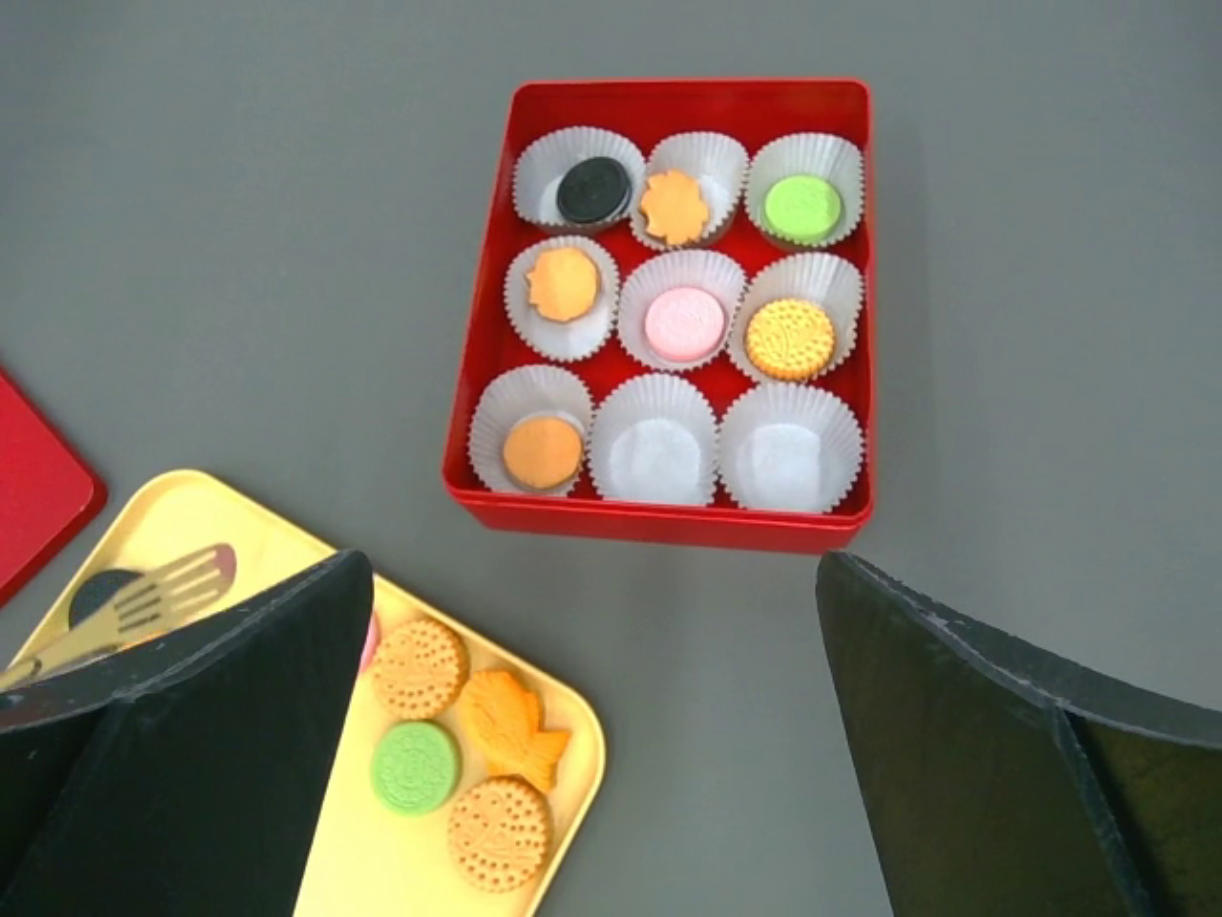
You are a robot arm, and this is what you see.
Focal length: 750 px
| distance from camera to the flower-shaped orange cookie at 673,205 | 433 mm |
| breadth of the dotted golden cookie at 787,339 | 47 mm |
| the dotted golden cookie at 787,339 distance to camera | 401 mm |
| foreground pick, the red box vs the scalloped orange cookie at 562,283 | the red box |
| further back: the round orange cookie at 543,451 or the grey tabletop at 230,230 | the grey tabletop |
